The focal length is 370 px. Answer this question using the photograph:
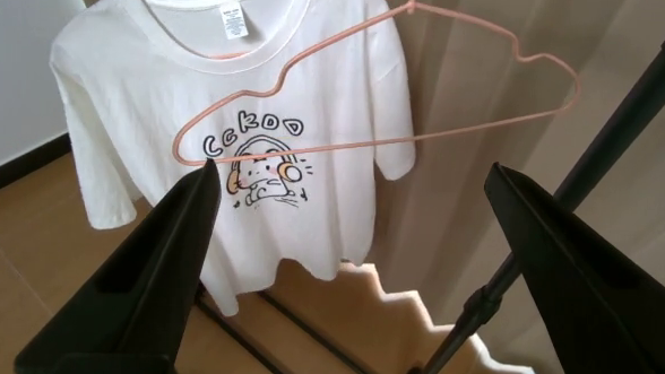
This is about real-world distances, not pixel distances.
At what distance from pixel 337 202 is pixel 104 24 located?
18.82 inches

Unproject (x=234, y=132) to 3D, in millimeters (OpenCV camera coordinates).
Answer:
(-154, -85, 574)

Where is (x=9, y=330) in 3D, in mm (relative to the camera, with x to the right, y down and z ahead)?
(-1000, 445, 1084)

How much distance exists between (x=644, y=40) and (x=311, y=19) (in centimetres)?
46.0

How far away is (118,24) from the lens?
0.465m

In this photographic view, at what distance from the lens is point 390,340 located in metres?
1.232

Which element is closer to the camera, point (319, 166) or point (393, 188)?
point (319, 166)

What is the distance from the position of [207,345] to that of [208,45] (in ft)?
3.382

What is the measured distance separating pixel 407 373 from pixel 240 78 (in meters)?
1.058

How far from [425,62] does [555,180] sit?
0.337 m

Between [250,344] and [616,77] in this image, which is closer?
[616,77]

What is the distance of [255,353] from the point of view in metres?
1.178

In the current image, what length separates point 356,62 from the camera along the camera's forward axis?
1.794 ft

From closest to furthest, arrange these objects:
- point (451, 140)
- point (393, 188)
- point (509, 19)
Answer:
1. point (509, 19)
2. point (451, 140)
3. point (393, 188)

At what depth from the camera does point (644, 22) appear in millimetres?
494

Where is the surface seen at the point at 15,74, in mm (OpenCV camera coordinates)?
(-1258, -450, 1411)

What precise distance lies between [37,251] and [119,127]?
1.151 metres

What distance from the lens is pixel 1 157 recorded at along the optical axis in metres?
1.470

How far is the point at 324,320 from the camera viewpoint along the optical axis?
1267 millimetres

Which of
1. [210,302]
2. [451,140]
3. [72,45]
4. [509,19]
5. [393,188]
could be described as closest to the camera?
[72,45]

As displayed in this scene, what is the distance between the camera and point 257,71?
20.60 inches

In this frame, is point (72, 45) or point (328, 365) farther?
point (328, 365)

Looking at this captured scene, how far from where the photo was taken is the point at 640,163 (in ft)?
1.948
